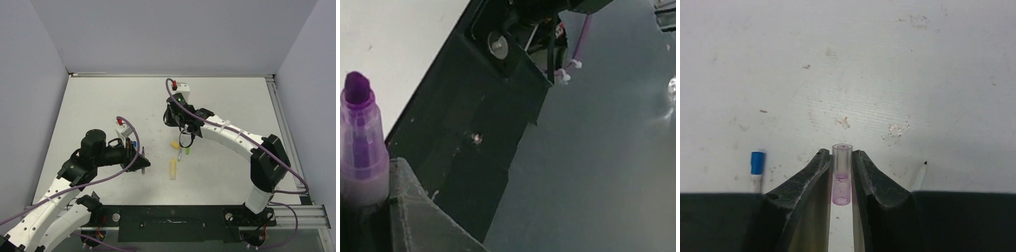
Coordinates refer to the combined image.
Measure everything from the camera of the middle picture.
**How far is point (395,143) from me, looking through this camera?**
approximately 16.0 inches

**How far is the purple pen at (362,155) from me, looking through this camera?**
approximately 3.7 inches

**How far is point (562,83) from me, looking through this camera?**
approximately 24.0 inches

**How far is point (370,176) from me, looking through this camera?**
approximately 3.9 inches

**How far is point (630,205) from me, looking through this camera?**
approximately 26.8 inches

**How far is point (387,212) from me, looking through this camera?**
approximately 4.3 inches

